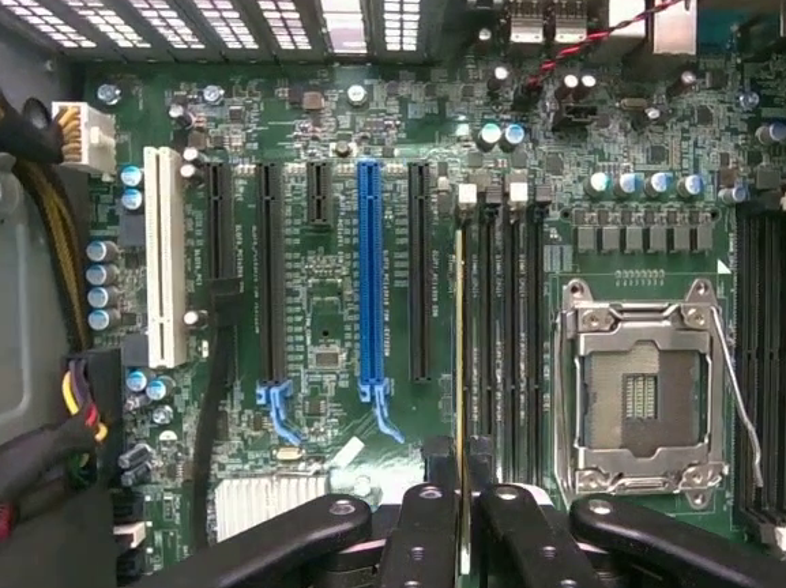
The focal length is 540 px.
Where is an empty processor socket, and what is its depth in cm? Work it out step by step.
Pixel: (640, 399)
Opposite edges: (640, 302), (640, 493)
Apparent size = 493 - 302 = 191 px
Physical size ~ 8.3 cm
Distance = focal length * physical size / apparent size = 540 * 8.3 / 191 = 23.5 cm
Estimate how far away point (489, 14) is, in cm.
21.2
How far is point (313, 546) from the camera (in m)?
0.089
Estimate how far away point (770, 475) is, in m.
0.235
